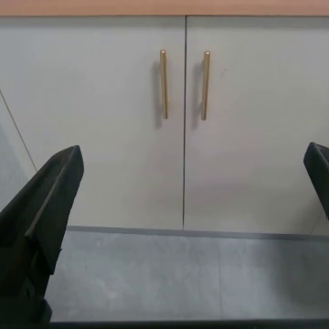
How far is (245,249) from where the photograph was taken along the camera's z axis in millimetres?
1022

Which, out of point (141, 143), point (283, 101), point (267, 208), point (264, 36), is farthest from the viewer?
point (267, 208)

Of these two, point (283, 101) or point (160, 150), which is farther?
point (160, 150)

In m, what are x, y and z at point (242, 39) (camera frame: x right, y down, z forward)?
(0.145, -0.230, 0.545)

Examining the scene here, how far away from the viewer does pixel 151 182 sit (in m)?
0.824

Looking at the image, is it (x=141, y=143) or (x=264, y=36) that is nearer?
(x=264, y=36)

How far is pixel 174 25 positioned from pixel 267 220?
64.7 cm

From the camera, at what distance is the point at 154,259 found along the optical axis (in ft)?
3.312

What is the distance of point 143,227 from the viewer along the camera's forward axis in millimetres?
967

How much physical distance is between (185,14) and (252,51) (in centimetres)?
14.6

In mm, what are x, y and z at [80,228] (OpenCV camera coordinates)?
(-307, 239, 1091)

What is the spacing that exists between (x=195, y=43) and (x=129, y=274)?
748mm

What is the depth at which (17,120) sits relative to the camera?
0.704 meters

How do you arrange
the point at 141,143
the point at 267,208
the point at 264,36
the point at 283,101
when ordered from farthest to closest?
the point at 267,208
the point at 141,143
the point at 283,101
the point at 264,36

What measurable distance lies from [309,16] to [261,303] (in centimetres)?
78.6

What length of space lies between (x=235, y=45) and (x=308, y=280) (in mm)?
785

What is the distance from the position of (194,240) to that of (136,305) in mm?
294

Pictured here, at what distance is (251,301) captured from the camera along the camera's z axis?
35.21 inches

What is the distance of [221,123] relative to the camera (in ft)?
2.220

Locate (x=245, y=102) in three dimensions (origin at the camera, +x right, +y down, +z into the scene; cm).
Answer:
(17.4, -13.2, 63.4)

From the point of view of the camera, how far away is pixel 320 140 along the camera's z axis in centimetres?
68.7

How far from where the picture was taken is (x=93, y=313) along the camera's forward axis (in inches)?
35.07

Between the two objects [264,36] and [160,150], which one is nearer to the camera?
[264,36]
